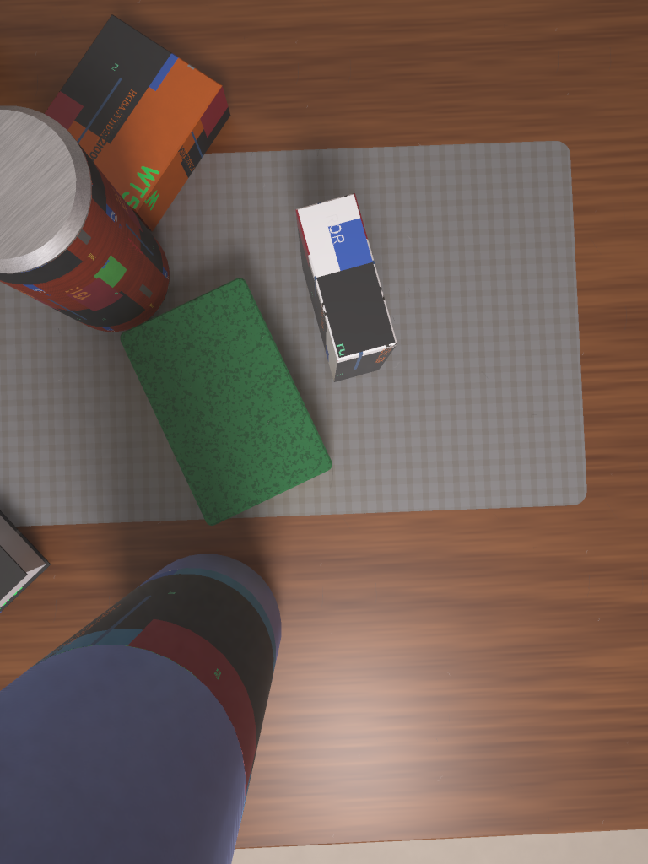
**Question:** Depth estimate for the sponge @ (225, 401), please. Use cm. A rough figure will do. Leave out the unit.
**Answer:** 30

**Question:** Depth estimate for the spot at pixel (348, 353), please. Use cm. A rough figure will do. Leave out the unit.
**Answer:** 25

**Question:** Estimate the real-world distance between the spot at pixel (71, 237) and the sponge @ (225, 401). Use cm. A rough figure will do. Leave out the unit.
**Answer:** 11

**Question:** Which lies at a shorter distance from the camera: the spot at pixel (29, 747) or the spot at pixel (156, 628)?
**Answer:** spot at pixel (29, 747)

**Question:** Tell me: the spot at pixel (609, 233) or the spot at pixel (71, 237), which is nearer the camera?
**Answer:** spot at pixel (71, 237)

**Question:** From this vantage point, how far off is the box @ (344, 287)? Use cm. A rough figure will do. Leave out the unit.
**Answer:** 25

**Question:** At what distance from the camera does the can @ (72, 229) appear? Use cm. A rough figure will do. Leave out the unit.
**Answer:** 22

